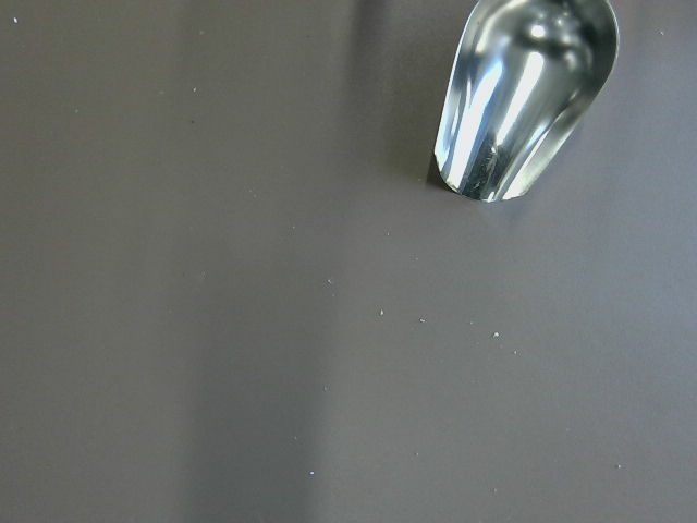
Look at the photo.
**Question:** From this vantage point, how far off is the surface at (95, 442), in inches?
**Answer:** 14.0 inches

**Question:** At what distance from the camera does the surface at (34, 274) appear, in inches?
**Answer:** 14.2 inches

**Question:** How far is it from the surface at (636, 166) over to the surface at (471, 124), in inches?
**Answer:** 4.8 inches

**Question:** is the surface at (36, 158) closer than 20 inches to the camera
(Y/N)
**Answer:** Y

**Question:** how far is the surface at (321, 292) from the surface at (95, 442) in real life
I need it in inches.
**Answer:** 7.6 inches

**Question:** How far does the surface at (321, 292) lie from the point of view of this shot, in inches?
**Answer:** 13.9 inches

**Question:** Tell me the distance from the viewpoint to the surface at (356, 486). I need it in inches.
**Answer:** 13.7 inches

